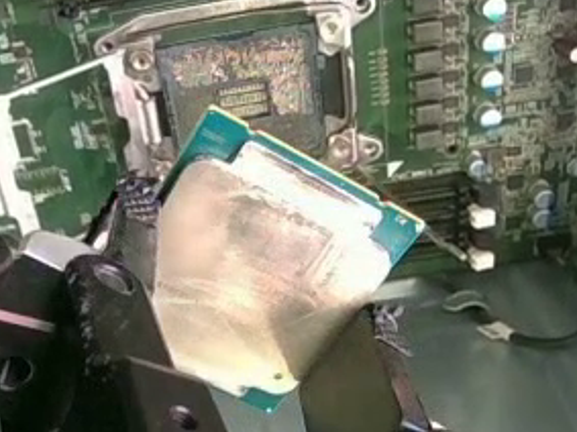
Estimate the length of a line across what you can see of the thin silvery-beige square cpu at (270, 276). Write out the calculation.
Actual size ~ 4.0 cm
Edge pixels: (159, 213), (345, 319)
Size in pixels = sqrt((345 - 159)**2 + (319 - 213)**2) = 214 px
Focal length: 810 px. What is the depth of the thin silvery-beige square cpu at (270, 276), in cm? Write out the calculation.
Distance = focal length * actual size / size in pixels = 810 * 4.0 / 214 = 15.1 cm
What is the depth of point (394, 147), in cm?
31.9
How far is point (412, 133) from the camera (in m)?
0.31
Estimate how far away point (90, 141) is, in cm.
32.0
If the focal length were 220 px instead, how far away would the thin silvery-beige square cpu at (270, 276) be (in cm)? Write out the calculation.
Distance = focal length * actual size / size in pixels = 220 * 4.0 / 214 = 4.1 cm
